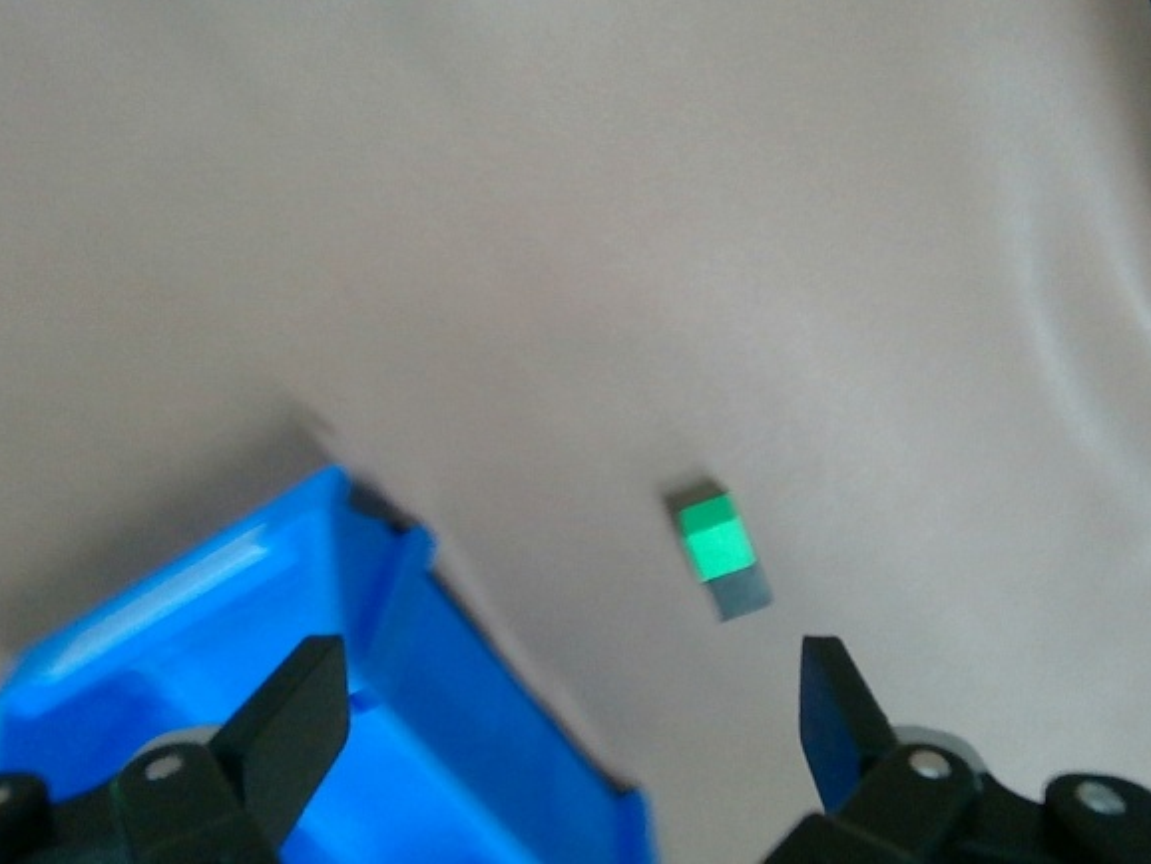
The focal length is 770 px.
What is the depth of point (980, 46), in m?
0.414
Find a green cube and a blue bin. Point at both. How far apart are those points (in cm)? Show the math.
Green cube: at (711, 530), depth ≈ 49.6 cm
Blue bin: at (455, 773), depth ≈ 36.6 cm
Difference across the image ≈ 16.6 cm
Depth difference = 49.6 − 36.6 = 13.0 cm
Total distance = √(difference across the image² + depth difference²) = √(16.6² + 13.0²) = 21.1 cm
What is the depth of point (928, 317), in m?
0.468
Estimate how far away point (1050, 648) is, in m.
0.562
